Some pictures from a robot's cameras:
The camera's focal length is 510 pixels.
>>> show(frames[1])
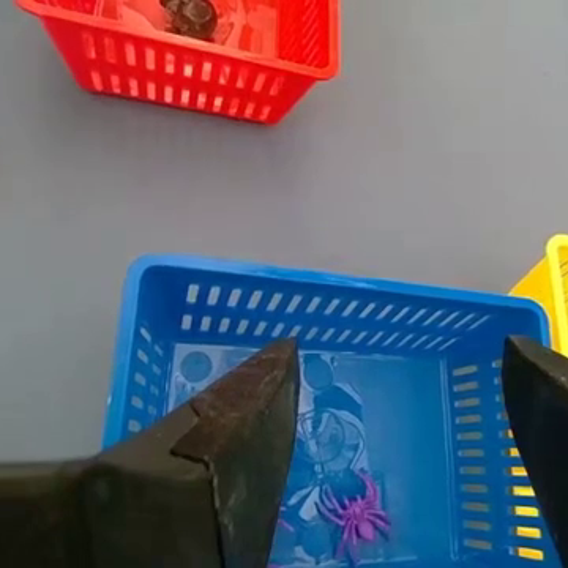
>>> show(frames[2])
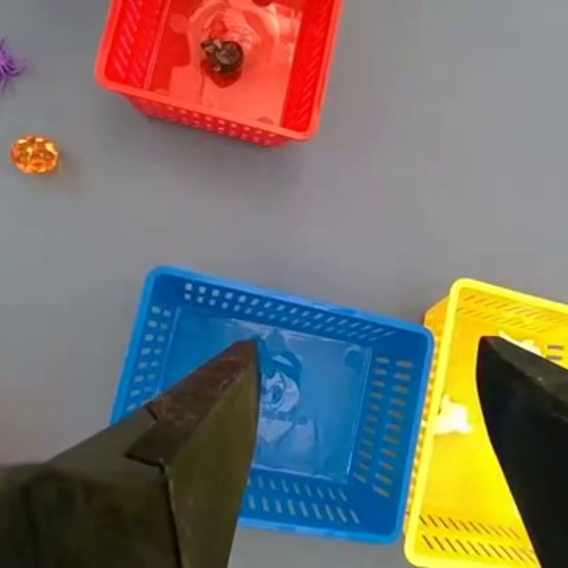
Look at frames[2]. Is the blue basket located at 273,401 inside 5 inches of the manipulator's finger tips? no
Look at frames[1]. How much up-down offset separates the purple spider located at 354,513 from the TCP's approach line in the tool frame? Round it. 4 inches down
